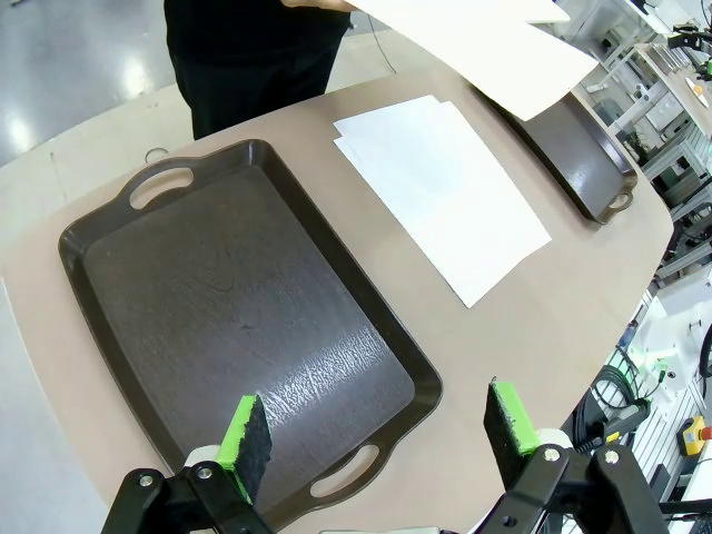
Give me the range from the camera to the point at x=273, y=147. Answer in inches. The point at x=273, y=147 sits about 20.2 in away.
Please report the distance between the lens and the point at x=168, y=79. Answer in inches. 63.2 in or so.
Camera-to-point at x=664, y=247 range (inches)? About 28.4 in.
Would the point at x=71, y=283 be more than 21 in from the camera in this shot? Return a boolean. false
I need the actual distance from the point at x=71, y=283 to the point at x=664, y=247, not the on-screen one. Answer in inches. Roughly 42.1 in in a straight line.
